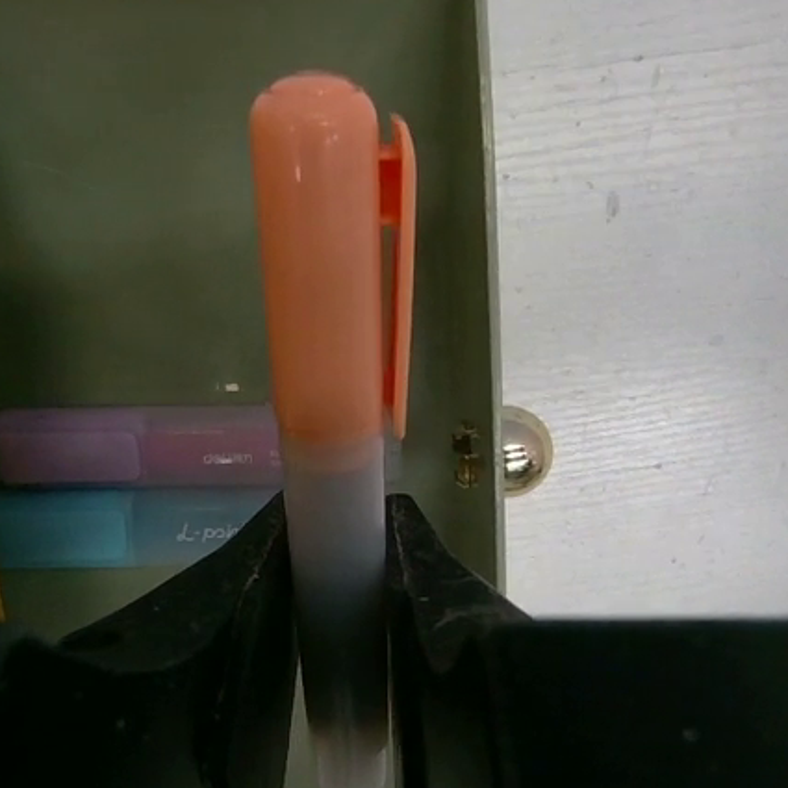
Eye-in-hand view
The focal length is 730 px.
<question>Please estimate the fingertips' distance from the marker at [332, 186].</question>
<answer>~7.8 cm.</answer>
